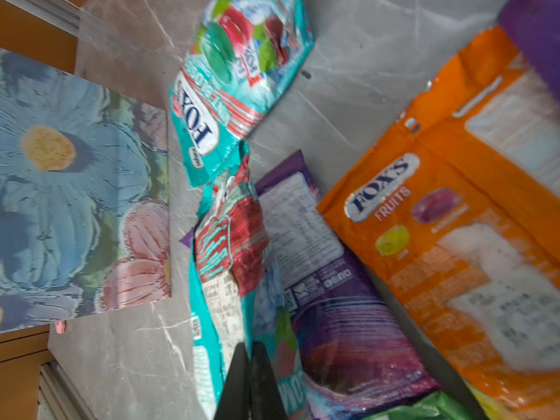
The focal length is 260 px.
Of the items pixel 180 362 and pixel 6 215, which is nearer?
pixel 6 215

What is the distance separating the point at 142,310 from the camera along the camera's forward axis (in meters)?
0.30

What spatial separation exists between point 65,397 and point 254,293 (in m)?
0.60

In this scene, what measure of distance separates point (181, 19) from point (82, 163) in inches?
8.11

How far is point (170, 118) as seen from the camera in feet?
0.99

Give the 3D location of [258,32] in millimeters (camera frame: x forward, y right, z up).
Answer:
(183, -17, 119)

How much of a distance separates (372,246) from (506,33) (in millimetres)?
100

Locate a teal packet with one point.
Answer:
[228, 240]

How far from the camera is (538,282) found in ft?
0.34

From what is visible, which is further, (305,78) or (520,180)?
(305,78)

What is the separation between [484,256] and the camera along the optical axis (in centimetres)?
11.2

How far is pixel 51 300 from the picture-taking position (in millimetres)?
189

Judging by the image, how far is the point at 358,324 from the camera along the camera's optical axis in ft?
0.48

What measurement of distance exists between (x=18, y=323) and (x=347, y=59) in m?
0.30

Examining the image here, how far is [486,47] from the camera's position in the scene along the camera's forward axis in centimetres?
13.0

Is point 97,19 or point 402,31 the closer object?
point 402,31

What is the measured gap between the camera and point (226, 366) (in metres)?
0.10

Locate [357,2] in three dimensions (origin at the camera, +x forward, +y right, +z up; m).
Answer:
(0.183, 0.051, 0.133)
